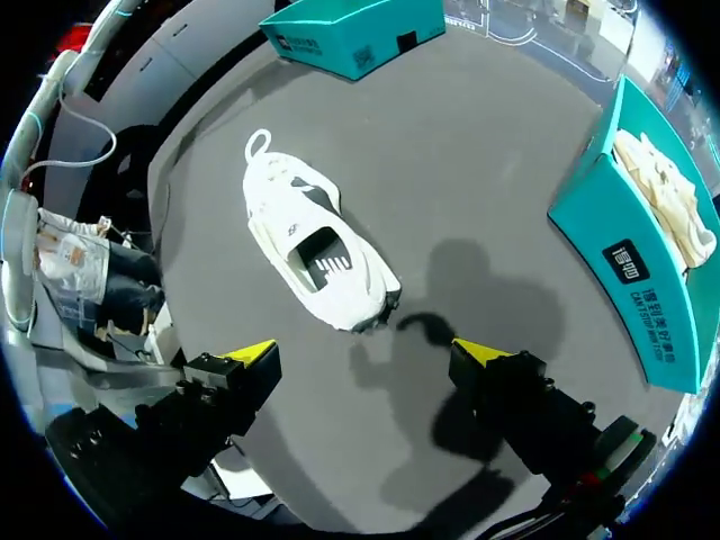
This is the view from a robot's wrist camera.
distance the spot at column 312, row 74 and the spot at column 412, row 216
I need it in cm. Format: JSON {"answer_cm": 42.1}
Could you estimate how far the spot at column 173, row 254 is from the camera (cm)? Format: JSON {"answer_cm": 41.2}
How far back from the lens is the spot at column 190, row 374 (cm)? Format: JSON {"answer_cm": 6.2}
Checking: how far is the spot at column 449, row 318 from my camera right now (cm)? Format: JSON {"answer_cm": 25.1}
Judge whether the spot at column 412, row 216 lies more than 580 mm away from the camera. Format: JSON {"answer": false}
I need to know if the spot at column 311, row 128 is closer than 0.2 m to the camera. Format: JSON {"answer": false}
